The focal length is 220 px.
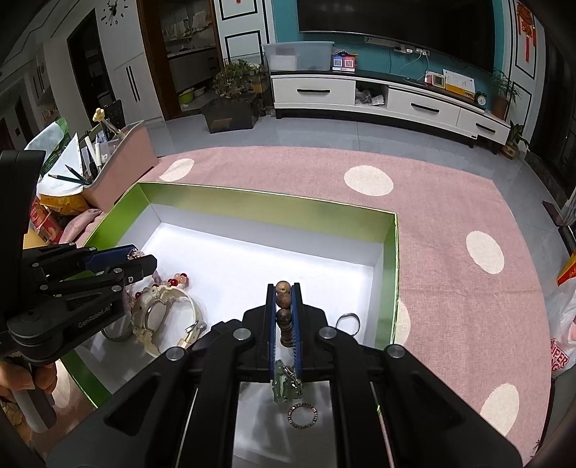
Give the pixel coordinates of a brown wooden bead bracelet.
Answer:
(283, 299)

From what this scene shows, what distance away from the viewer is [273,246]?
0.226 m

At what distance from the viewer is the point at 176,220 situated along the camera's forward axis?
0.252m

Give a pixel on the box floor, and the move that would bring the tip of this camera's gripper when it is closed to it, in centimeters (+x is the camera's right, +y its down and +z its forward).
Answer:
(252, 259), offset (-3.4, -1.0, 9.3)

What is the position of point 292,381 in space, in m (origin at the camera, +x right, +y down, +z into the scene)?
(0.006, 0.108, 0.137)

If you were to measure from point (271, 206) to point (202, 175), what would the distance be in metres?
0.214

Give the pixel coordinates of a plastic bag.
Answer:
(562, 346)

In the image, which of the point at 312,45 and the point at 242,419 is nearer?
the point at 242,419

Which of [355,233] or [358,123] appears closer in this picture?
[355,233]

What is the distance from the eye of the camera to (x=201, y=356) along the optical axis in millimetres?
67

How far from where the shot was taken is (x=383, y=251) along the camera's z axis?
0.551 feet

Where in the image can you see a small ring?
[347, 319]

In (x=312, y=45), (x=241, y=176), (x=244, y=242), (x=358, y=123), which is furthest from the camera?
(x=358, y=123)

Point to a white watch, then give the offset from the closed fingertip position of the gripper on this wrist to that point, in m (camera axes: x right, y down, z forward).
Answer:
(158, 317), offset (-0.116, 0.040, 0.040)

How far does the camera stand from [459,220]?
0.232 m

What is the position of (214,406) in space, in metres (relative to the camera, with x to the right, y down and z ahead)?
(-0.018, 0.044, 0.042)

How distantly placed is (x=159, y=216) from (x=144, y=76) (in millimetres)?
2642

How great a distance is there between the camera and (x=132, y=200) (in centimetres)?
21.6

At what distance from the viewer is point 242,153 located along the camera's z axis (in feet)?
1.183

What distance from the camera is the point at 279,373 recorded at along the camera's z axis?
142 millimetres

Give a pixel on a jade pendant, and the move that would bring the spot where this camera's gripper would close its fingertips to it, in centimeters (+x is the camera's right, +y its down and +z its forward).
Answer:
[284,385], offset (-0.1, 7.6, 0.7)

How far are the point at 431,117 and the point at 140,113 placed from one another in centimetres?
309.6

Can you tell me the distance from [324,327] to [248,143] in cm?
145.8
